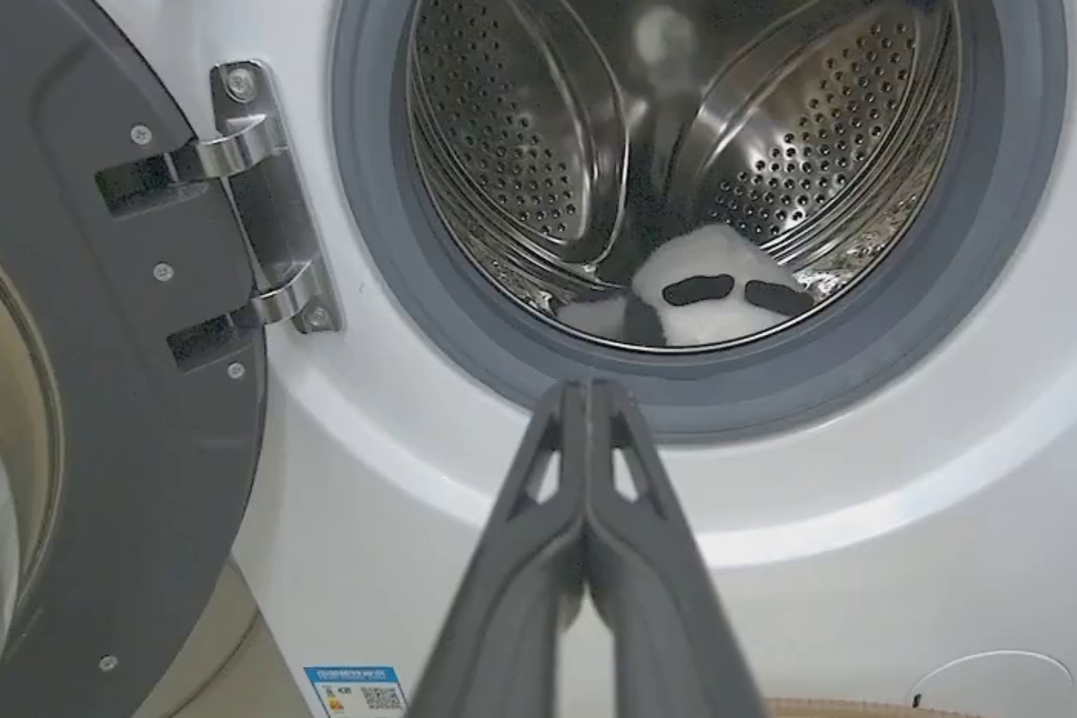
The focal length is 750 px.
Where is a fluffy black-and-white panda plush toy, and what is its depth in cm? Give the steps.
Position in the image: (707, 295)
Endpoints: (595, 336), (774, 261)
Span in the image = √((774 - 595)² + (336 - 261)²) = 194 px
Physical span ≈ 14.6 cm
Distance from the camera = focal length × physical span / span in the image = 750 × 14.6 / 194 = 56.4 cm
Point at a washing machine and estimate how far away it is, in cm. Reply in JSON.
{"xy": [168, 129], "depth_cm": 30.7}
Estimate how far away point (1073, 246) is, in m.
0.367
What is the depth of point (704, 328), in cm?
53.3
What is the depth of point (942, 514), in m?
0.431
